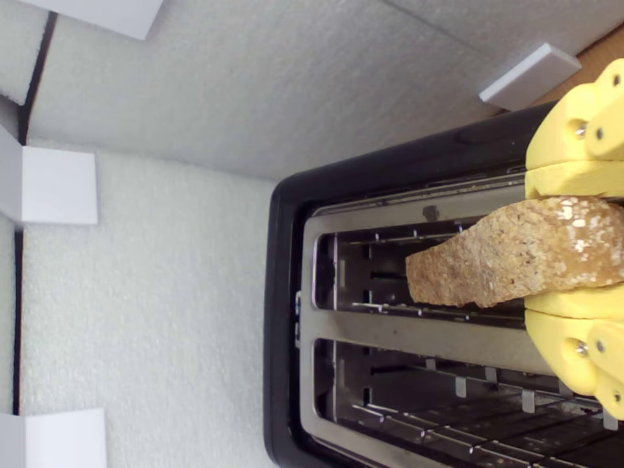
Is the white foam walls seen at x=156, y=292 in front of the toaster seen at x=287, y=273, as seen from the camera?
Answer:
no
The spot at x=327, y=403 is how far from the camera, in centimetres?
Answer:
It's roughly 35.3 cm from the lens.
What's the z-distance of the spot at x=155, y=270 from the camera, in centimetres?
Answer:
About 45.7 cm from the camera.
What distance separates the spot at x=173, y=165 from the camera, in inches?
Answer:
Around 20.9 in.
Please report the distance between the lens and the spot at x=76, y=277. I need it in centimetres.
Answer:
Maybe 40.7 cm.
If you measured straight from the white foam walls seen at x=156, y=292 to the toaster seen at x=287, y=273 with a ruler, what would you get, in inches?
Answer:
They're about 5.7 in apart.
